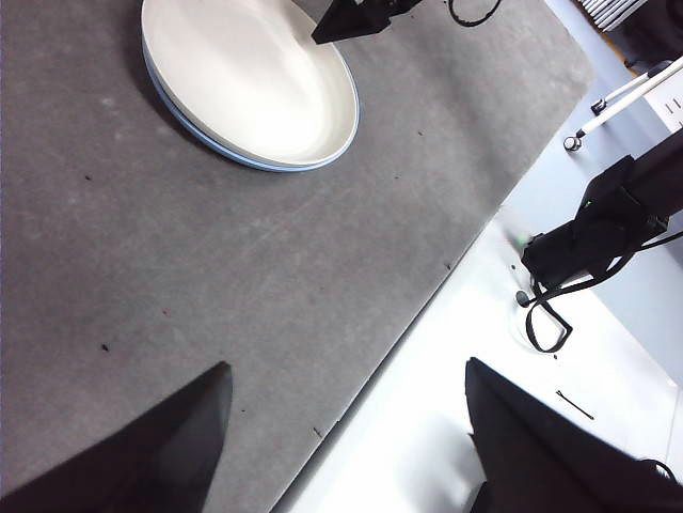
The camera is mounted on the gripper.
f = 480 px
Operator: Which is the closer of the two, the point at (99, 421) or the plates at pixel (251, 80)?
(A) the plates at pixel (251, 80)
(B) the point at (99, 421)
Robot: (B)
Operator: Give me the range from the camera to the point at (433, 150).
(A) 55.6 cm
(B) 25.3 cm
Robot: (A)
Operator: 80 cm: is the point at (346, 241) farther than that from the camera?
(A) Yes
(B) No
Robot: (B)
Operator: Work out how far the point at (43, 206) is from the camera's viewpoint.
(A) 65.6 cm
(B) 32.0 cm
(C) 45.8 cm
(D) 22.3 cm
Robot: (B)
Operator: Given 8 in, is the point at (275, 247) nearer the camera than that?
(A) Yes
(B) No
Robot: (B)
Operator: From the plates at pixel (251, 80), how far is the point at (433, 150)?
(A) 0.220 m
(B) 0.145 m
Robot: (A)
